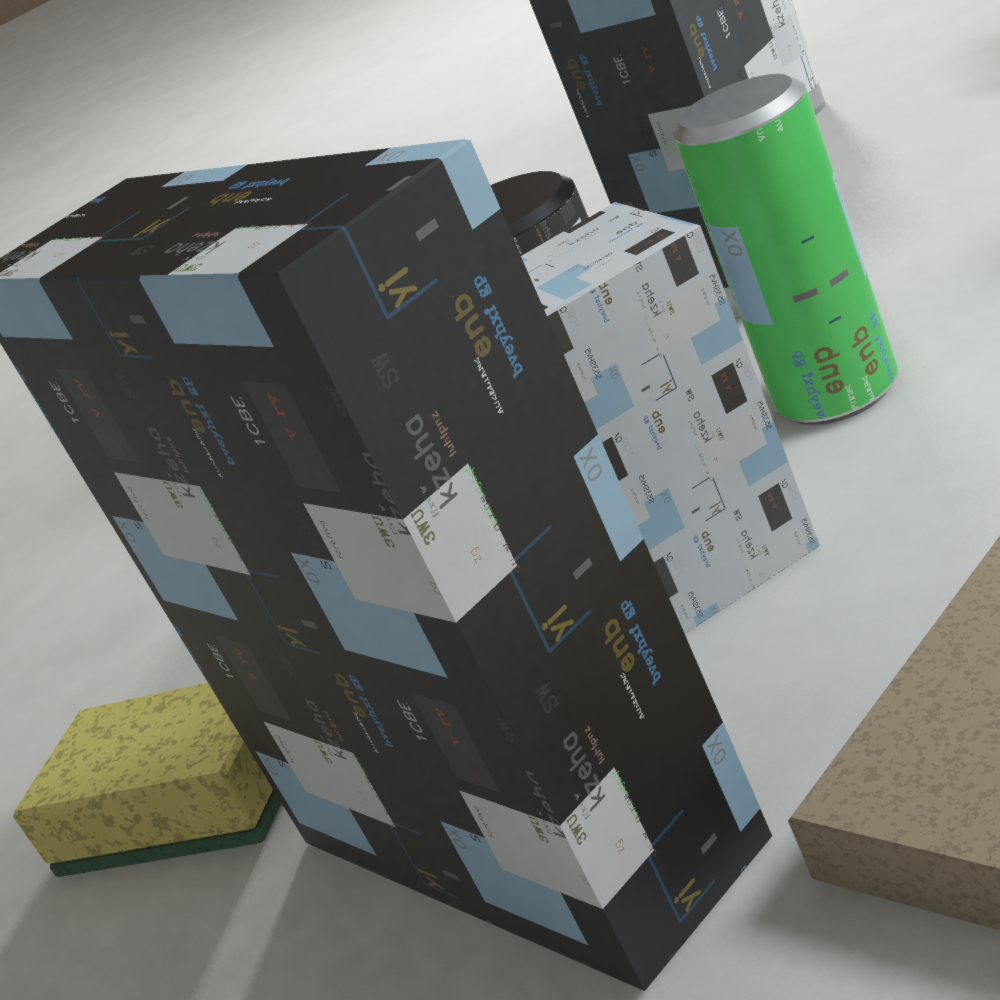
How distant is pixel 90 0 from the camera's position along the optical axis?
11.173 feet

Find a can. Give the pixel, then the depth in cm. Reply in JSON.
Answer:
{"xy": [787, 248], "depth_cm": 61.9}

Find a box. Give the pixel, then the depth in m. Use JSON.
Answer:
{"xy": [392, 537], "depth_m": 0.378}

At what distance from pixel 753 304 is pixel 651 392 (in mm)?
118

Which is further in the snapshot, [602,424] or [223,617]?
[602,424]

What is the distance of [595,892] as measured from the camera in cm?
42.3

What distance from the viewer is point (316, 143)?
1452mm

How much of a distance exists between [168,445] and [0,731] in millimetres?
343

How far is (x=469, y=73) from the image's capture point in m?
1.44

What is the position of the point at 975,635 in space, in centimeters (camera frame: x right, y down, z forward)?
(13.9, 4.0, 47.2)

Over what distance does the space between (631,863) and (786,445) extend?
10.63 inches

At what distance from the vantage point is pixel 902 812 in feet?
1.39

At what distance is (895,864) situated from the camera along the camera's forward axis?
16.53 inches

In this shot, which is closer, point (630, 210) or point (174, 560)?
point (174, 560)

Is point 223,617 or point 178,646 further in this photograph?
point 178,646

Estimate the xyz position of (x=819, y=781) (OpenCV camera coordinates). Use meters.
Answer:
(0.088, 0.078, 0.446)

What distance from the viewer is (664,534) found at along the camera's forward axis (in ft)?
1.83

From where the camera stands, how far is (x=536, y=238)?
68.2 centimetres

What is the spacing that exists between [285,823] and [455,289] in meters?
0.27
